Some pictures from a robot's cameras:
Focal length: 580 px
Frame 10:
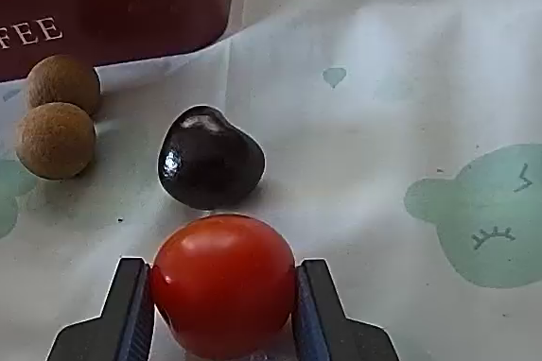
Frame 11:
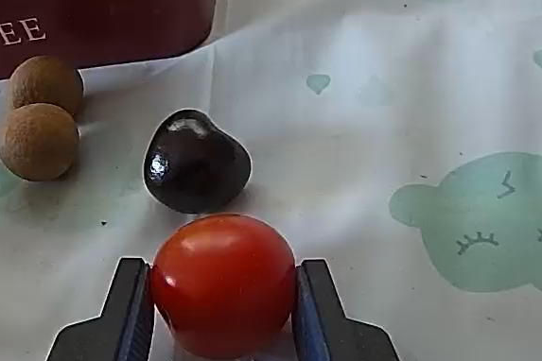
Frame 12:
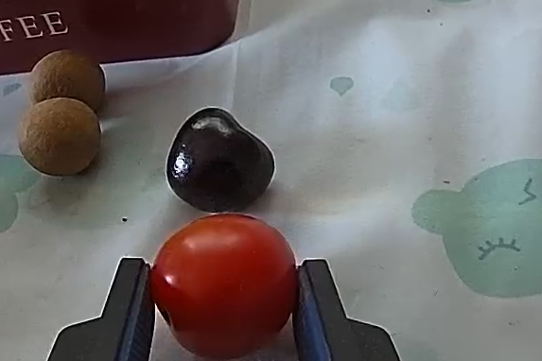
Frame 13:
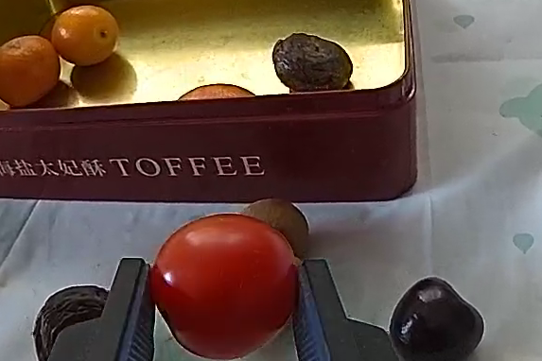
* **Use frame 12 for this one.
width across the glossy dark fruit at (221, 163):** 2.7 cm
